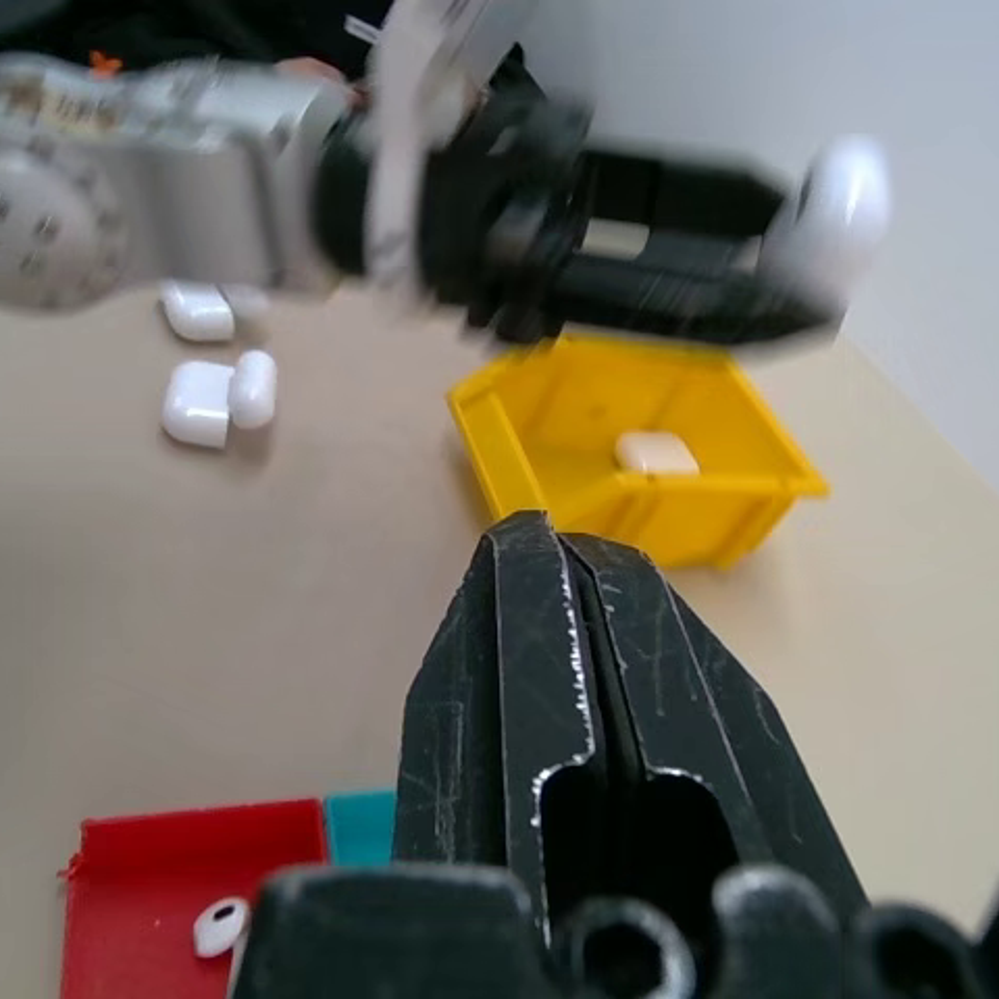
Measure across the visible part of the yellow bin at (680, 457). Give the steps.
Real span ≈ 19.3 cm
Opposite edges: (460, 432), (816, 473)
Span in pixels = √((816 - 460)² + (473 - 432)²) = 358 px
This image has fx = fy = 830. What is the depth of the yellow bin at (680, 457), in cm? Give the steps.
Depth = focal length · real span / span in pixels = 830 · 19.3 / 358 = 44.7 cm
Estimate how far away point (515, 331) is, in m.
0.245
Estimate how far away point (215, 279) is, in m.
0.252
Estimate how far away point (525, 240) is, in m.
0.209
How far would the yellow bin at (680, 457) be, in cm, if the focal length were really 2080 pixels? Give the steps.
Depth = focal length · real span / span in pixels = 2080 · 19.3 / 358 = 112.1 cm
